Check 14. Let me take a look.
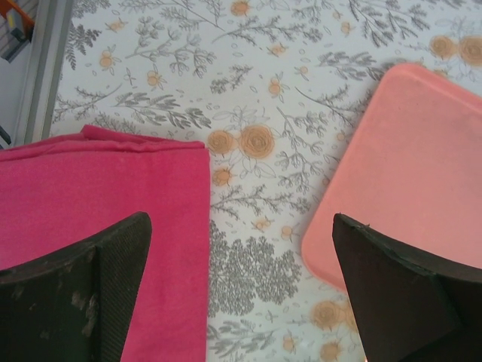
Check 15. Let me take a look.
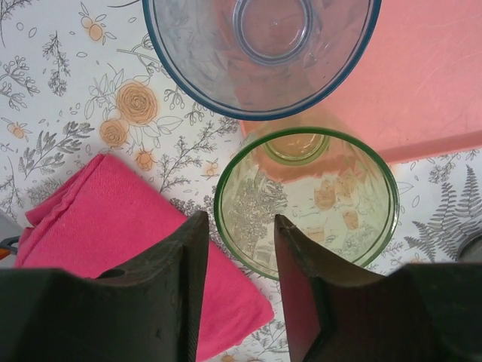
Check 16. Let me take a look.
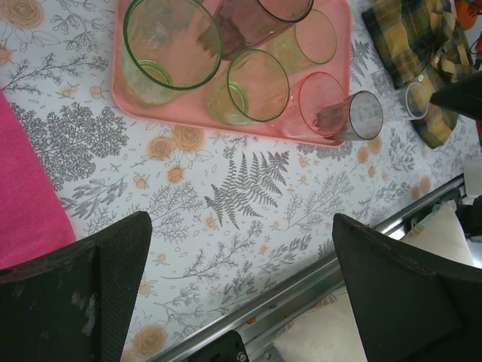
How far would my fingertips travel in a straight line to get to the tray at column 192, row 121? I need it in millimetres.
271 mm

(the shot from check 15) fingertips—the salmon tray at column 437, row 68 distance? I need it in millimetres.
199 mm

